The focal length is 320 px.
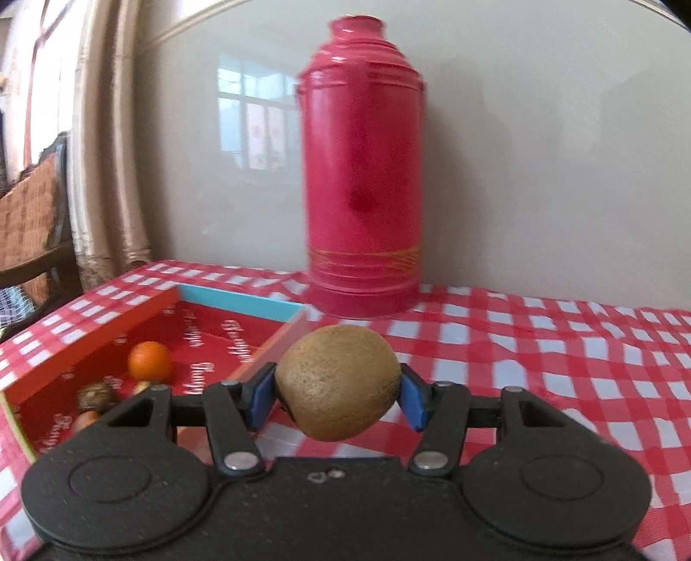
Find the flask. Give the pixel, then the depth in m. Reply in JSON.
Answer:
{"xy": [362, 172], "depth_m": 0.296}

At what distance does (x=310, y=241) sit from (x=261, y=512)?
1.156 feet

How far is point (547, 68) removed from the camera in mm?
293

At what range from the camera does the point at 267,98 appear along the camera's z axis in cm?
46.7

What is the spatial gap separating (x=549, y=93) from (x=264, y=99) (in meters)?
0.453

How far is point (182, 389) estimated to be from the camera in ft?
0.824

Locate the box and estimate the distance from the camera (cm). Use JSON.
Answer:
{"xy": [242, 302], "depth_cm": 30.2}

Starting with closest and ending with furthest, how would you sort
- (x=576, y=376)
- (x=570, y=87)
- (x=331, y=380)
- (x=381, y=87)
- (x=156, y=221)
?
(x=331, y=380) → (x=576, y=376) → (x=381, y=87) → (x=570, y=87) → (x=156, y=221)

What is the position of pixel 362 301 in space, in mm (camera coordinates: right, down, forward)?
(29, 10, 361)

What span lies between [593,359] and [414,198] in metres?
0.267

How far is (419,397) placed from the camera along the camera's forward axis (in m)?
0.097

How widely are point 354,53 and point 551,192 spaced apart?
31.8cm

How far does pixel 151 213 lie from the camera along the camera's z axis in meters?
0.663

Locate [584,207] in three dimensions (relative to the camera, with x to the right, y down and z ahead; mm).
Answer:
(354, -121, 347)

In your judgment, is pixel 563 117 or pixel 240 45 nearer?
pixel 563 117

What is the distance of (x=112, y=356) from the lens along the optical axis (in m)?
0.250

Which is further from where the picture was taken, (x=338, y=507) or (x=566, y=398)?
(x=566, y=398)

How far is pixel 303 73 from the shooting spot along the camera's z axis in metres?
0.299

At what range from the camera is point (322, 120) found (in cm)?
29.9

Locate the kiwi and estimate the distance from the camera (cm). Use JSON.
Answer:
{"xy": [339, 384], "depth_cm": 10.8}
